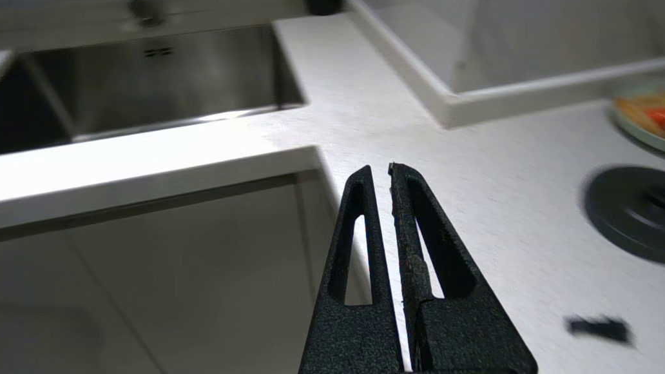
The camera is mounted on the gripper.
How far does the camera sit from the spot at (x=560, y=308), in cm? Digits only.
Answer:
34.5
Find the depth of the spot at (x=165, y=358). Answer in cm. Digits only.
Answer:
79.5
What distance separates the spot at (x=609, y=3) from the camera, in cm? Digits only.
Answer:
51.5
